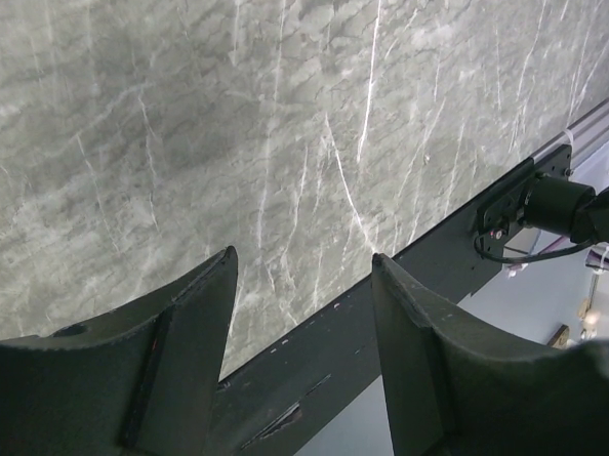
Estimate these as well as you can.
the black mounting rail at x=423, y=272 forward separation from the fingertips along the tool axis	12.8 cm
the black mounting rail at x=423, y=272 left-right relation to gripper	right
